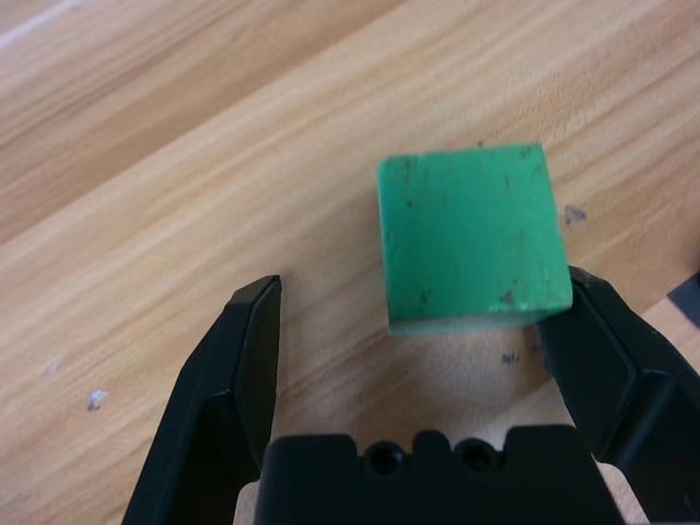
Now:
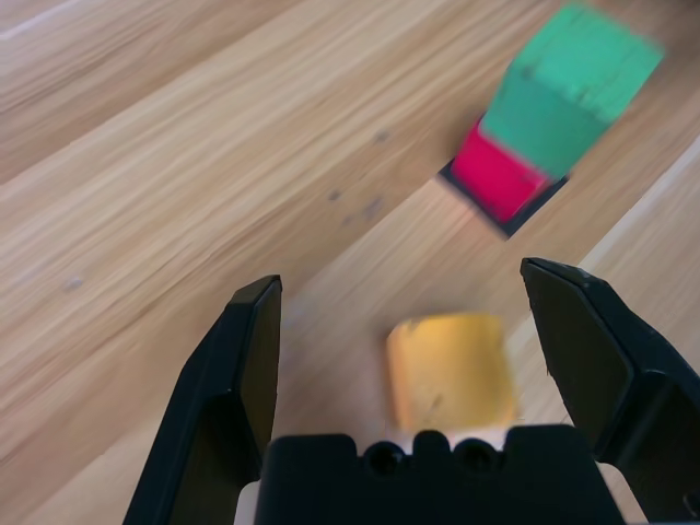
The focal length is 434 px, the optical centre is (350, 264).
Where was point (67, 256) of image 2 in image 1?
[87, 356]
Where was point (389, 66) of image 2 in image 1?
[602, 83]
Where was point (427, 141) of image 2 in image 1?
[659, 228]
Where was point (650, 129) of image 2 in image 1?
out of view
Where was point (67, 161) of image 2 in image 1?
[105, 205]
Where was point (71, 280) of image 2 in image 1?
[89, 396]
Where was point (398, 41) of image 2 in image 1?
[621, 38]
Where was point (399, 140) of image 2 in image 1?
[610, 221]
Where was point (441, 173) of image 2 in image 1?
[681, 292]
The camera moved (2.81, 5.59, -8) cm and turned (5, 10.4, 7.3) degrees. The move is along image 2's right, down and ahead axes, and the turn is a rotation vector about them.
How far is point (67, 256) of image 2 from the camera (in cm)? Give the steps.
Same point in image 1: (87, 356)
Lens distortion: small
Without the rotation = (87, 356) rotated by (-5, -10.4, -7.3) degrees = (-26, 457)
Disparity in y = 457 − 256 = 201 px
Pixels from centre = 457 − 264 = 193 px
Depth = (focal length × move down − pixels from centre × move ahead) ÷ disparity = (434 × 5.59 − 193 × (-8)) ÷ 201 = (2426.06 − (-1544)) ÷ 201 = 3970.06 ÷ 201 = 19.8 cm
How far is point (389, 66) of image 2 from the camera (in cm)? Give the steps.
Same point in image 1: (602, 83)
Lens distortion: small
Without the rotation = (602, 83) rotated by (-5, -10.4, -7.3) degrees = (480, 115)
Disparity in x = 480 − 389 = 91 px
Pixels from centre = 480 − 350 = 130 px
Depth = (focal length × move right − pixels from centre × move ahead) ÷ disparity = (434 × 2.81 − 130 × (-8)) ÷ 91 = (1219.54 − (-1040)) ÷ 91 = 2259.54 ÷ 91 = 24.8 cm
